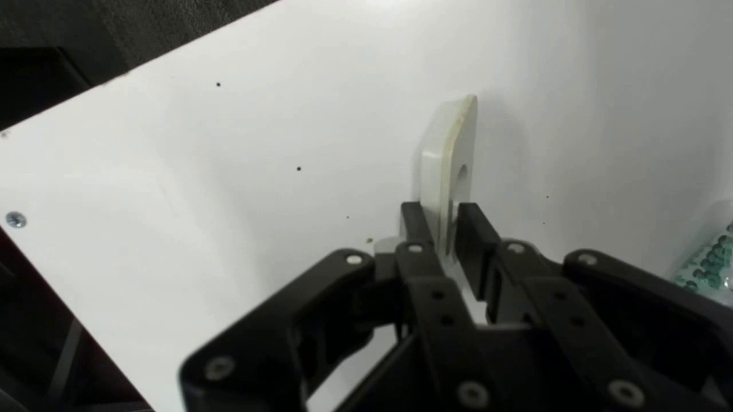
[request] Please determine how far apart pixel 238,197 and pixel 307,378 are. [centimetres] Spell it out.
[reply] eleven centimetres
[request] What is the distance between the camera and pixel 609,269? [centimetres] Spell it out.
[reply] eleven centimetres
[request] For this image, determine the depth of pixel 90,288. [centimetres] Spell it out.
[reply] twenty centimetres
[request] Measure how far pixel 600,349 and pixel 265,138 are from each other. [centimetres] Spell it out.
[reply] fourteen centimetres
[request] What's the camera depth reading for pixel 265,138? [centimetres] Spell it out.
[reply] eighteen centimetres
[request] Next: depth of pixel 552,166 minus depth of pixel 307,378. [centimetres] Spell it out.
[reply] nine centimetres
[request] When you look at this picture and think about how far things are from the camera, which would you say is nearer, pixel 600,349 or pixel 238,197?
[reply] pixel 600,349
